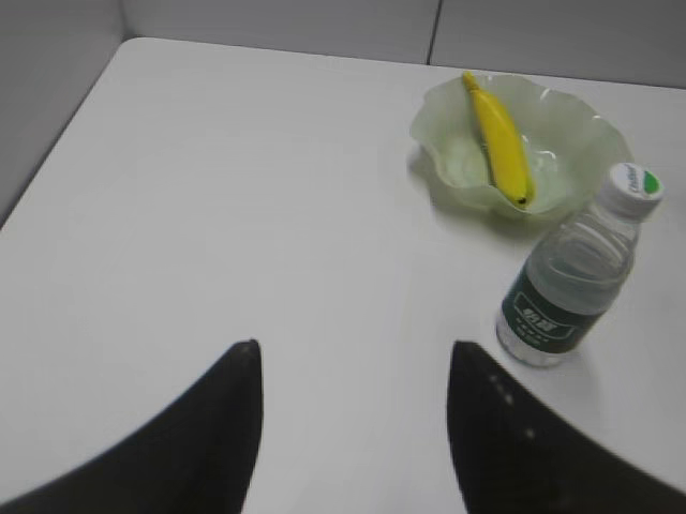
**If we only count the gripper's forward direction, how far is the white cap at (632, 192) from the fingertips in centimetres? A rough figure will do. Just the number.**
18

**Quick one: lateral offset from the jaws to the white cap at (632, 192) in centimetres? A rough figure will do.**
right: 15

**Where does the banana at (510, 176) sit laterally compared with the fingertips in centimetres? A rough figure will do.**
right: 15

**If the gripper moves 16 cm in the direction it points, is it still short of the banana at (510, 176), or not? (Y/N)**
Y

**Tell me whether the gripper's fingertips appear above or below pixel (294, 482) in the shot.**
above

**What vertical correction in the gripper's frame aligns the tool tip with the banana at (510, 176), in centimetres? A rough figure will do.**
down: 4

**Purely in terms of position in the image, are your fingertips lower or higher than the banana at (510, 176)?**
lower

